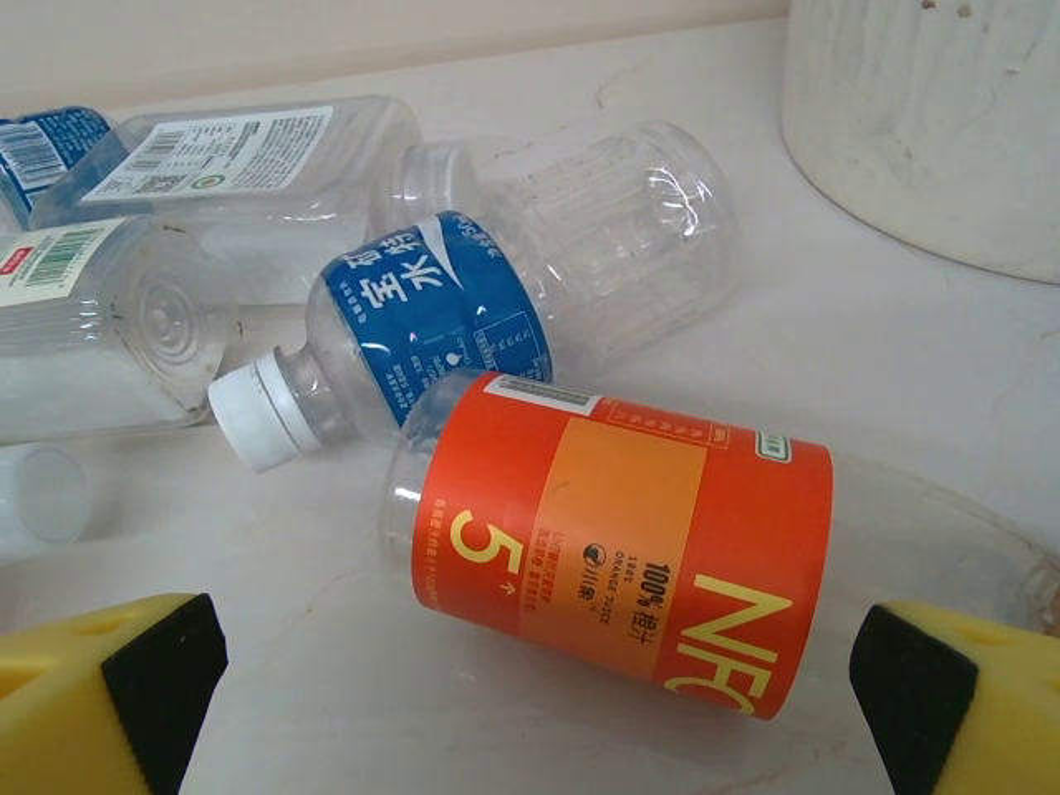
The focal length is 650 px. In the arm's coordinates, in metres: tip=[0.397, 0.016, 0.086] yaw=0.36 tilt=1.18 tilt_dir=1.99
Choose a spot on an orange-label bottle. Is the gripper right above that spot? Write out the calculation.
Orange-label bottle: at (621, 555)
Where the gripper would land: (575, 750)
Gap right in the image ≈ 0.014 m
Gap up in the image ≈ 0.019 m
Image right, in the arm's axes = (cos(yaw), sin(yaw)) = (cos(0.36), sin(0.36)) = (0.936, 0.352)
Image up, in the arm's axes = (-sin(yaw), cos(yaw)) = (-0.352, 0.936)
Move = gap right * image right + gap up * image up = 0.014 * (0.936, 0.352) + 0.019 * (-0.352, 0.936) = (0.006, 0.023) m
New position = tip + move = (0.397, 0.016) + (0.006, 0.023) = (0.403, 0.039) m
Length of the move = sqrt(0.006^2 + 0.023^2) = 0.024 m
Lined up (within 0.02 m)? 0.024 >= 0.02, so no
